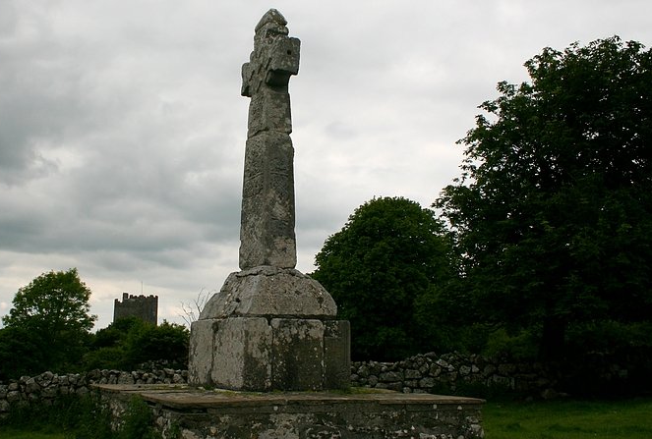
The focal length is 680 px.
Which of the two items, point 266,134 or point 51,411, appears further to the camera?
point 51,411

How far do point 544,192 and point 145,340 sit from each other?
497 inches

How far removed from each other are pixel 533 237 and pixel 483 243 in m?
1.63

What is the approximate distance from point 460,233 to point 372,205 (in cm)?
1377

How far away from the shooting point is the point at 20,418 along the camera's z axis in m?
13.0

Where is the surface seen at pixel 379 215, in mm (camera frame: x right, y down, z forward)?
(2649, -193, 33868)

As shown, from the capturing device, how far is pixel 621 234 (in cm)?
1659

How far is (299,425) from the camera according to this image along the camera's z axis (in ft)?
25.8

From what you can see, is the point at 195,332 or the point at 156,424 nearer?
the point at 156,424

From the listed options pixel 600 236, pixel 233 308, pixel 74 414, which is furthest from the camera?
pixel 600 236

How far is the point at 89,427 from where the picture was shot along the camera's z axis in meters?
10.3

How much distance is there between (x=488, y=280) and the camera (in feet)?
59.8

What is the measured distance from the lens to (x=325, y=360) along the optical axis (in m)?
9.30

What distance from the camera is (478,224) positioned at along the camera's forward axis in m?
19.6

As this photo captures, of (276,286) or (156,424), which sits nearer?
(156,424)

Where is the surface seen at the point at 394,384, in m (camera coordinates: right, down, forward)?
(1.96, 4.70, 19.21)

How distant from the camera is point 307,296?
950 cm

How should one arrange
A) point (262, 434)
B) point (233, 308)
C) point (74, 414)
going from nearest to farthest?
point (262, 434) < point (233, 308) < point (74, 414)

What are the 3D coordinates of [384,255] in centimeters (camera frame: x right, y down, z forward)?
(273, 172, 3194)

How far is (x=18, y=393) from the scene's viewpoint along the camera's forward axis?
43.7 ft

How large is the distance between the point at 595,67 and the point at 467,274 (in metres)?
6.93

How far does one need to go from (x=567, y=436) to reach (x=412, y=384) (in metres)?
8.49

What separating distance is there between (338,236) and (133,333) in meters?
14.6
